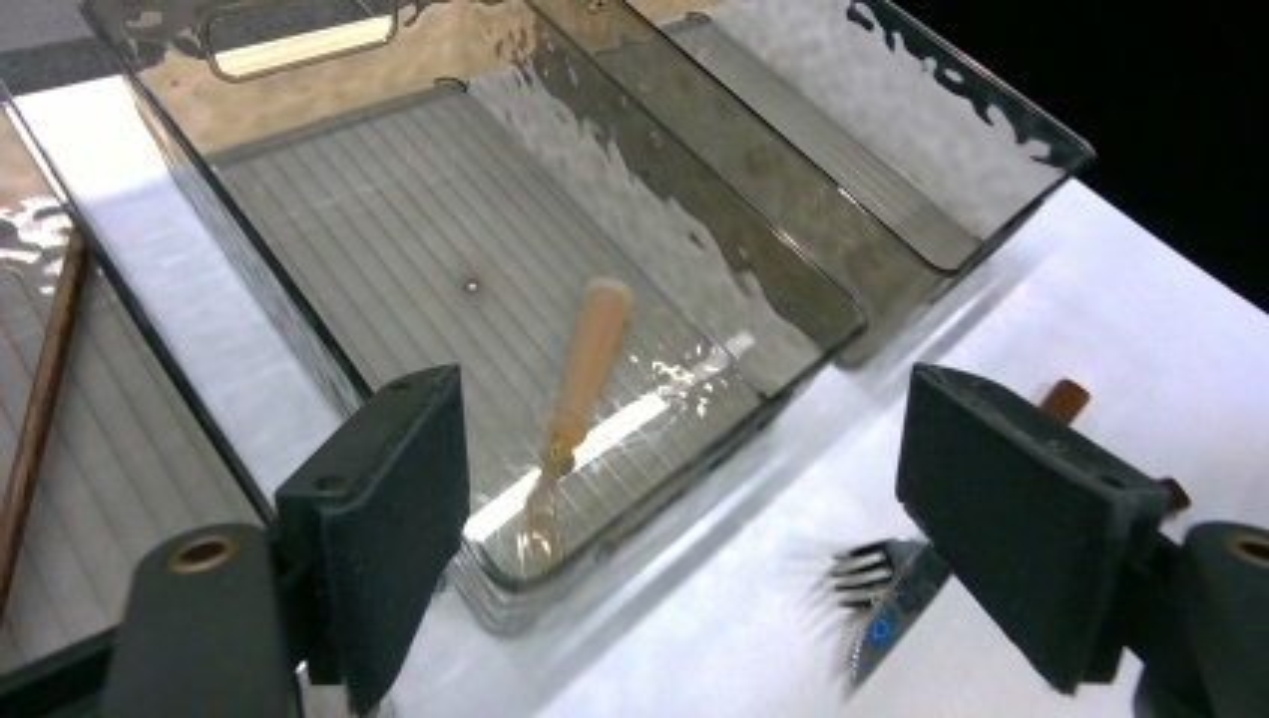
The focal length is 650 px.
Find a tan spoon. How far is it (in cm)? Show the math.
Position in the image: (606, 306)
Edge pixels: (534, 562), (612, 279)
Span in the image = √((612 - 534)² + (562 - 279)²) = 294 px
Actual span ≈ 12.3 cm
Depth = focal length × actual span / span in the image = 650 × 12.3 / 294 = 27.2 cm
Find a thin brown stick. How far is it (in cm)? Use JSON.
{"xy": [37, 423], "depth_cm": 21.1}
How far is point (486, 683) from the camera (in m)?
0.208
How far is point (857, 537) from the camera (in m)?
0.264
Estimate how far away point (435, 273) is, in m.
0.286
